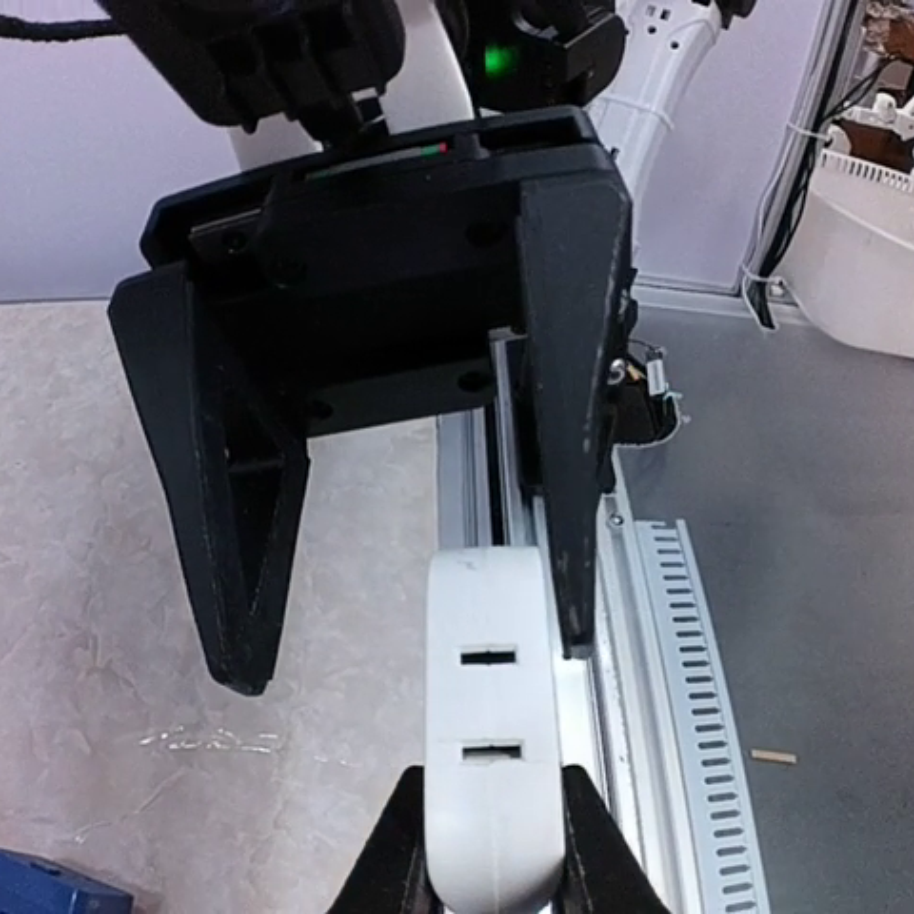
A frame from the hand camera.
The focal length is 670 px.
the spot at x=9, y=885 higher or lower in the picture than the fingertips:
lower
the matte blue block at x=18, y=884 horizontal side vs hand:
left
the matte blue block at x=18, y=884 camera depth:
0.20 metres
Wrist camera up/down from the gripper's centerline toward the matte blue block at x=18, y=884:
down
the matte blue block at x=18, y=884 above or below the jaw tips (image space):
below
